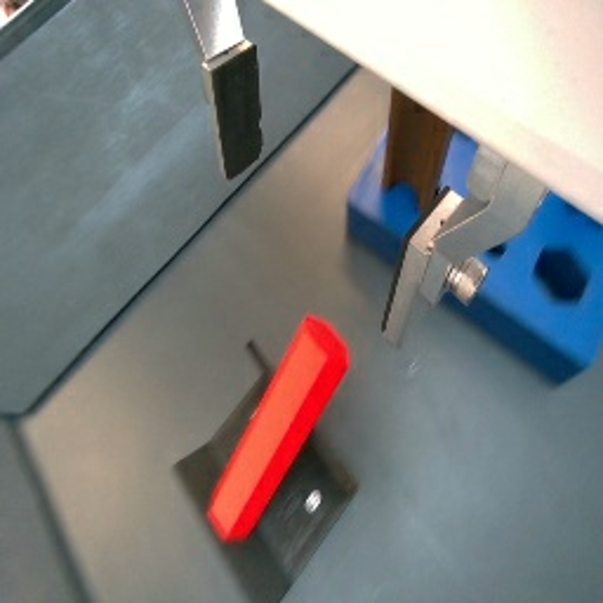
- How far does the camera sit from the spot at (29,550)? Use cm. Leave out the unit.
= 32.6
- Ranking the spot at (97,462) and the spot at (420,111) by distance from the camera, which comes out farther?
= spot at (97,462)
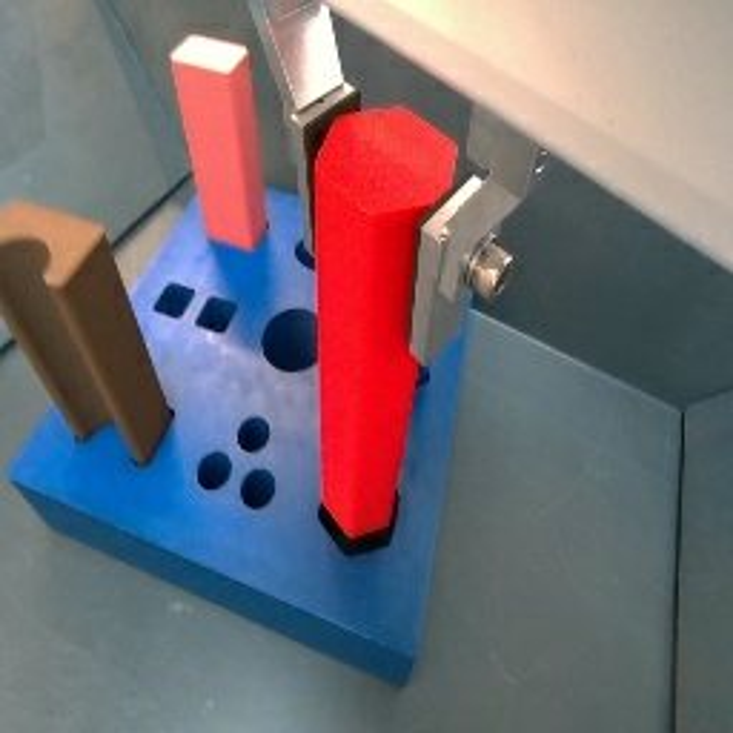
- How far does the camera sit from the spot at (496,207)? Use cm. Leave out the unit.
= 11.3
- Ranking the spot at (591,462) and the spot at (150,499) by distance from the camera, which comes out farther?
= spot at (591,462)
